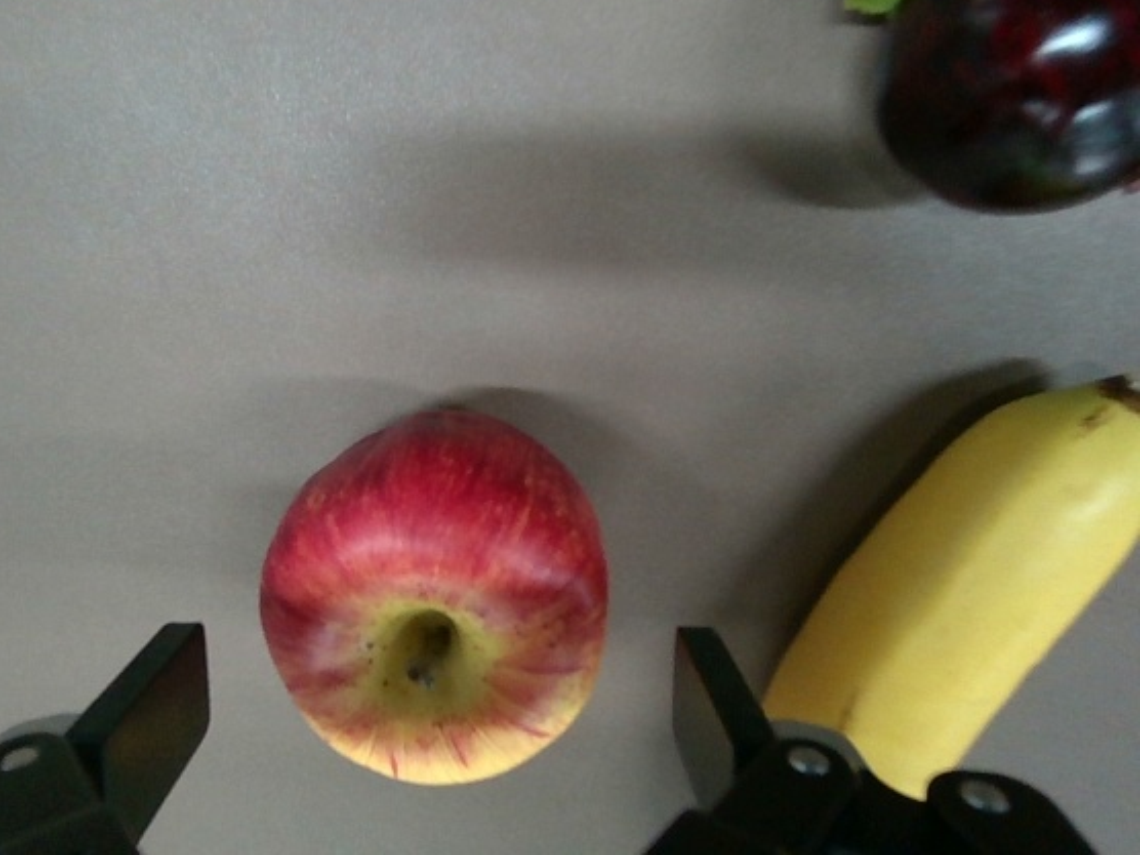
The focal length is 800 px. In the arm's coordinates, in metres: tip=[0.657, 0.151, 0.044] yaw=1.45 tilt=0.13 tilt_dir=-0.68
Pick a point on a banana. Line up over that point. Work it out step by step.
Banana: at (976, 591)
Spot straight below the gripper: (440, 672)
Gap right in the picture ≈ 0.112 m
Gap up in the picture ≈ 0.014 m
Picture right, in the arm's axes = (cos(yaw), sin(yaw)) = (cos(1.45), sin(1.45)) = (0.121, 0.993)
Picture up, in the arm's axes = (-sin(yaw), cos(yaw)) = (-0.993, 0.121)
Move = gap right × picture right + gap up × picture up = 0.112 × (0.121, 0.993) + 0.014 × (-0.993, 0.121) = (0.000, 0.113) m
Goal = tip + move = (0.657, 0.151) + (0.000, 0.113) = (0.657, 0.264) m
Length of the move = √(0.000² + 0.113²) = 0.113 m
Lined up before the move (within 0.02 m)? 0.113 ≥ 0.02, so no
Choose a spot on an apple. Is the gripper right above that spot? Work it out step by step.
Apple: at (435, 620)
Spot straight below the gripper: (440, 672)
Gap right in the picture ≈ 0.000 m
Gap up in the picture ≈ 0.014 m
Picture right, in the arm's axes = (cos(yaw), sin(yaw)) = (cos(1.45), sin(1.45)) = (0.121, 0.993)
Picture up, in the arm's axes = (-sin(yaw), cos(yaw)) = (-0.993, 0.121)
Move = gap right × picture right + gap up × picture up = 0.000 × (0.121, 0.993) + 0.014 × (-0.993, 0.121) = (-0.014, 0.002) m
Goal = tip + move = (0.657, 0.151) + (-0.014, 0.002) = (0.643, 0.153) m
Length of the move = √((-0.014)² + 0.002²) = 0.014 m
Lined up (within 0.02 m)? 0.014 < 0.02, so yes
